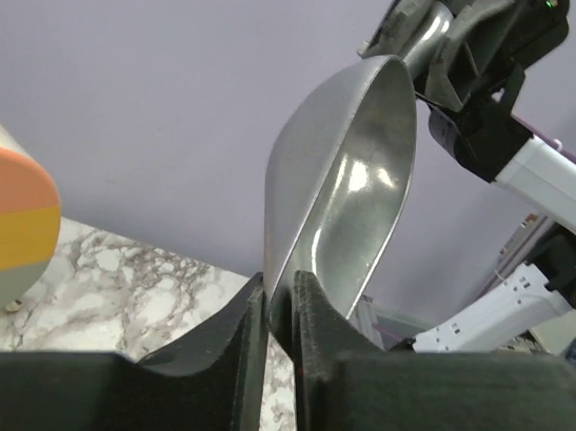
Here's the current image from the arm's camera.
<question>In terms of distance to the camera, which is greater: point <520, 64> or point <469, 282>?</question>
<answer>Point <469, 282></answer>
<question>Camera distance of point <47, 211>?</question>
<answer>About 19.0 inches</answer>
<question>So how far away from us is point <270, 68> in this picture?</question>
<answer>About 25.8 inches</answer>
